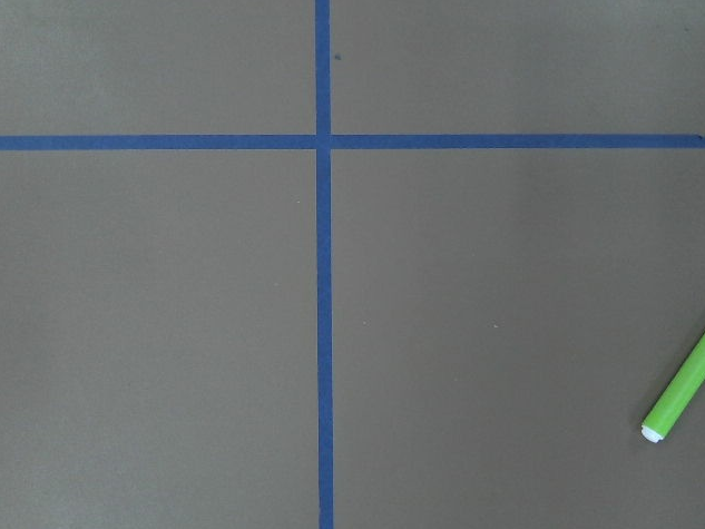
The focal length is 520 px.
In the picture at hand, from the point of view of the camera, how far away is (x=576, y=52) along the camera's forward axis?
36.6 centimetres

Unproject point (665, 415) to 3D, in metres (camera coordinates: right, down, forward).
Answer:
(0.214, 0.103, 0.351)

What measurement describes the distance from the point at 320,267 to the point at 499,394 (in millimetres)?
154

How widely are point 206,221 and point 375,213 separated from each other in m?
0.118

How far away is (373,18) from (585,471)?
353 mm

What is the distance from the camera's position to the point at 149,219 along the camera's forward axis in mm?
361

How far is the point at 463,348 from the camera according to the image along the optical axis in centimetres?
36.3

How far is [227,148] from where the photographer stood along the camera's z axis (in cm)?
36.2

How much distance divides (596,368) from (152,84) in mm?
370

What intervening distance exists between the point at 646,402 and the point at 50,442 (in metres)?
0.419

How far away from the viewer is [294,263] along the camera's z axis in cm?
36.2

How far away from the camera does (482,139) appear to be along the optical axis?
0.365 metres

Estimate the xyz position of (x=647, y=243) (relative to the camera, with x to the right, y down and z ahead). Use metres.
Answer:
(0.209, -0.015, 0.365)

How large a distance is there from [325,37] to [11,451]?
364 mm

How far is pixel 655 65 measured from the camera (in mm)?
367

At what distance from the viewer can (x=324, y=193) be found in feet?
1.191

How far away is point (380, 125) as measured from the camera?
364 mm

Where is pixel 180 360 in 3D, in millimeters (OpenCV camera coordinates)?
(-120, 67, 360)
